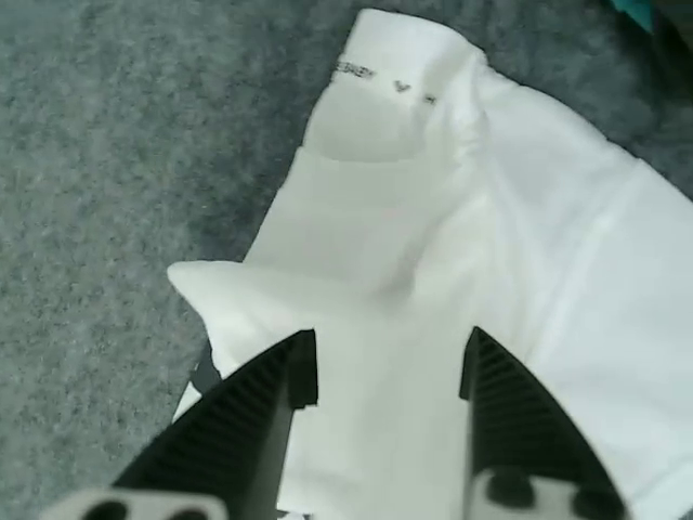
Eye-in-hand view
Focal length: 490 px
1. From the camera, how far is the spot at pixel (276,399) in inches? Tell me briefly.
Maybe 4.2 in.
